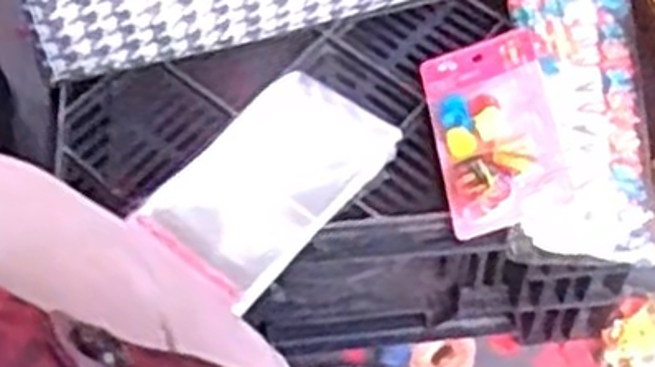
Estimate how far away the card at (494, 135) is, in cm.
71.6
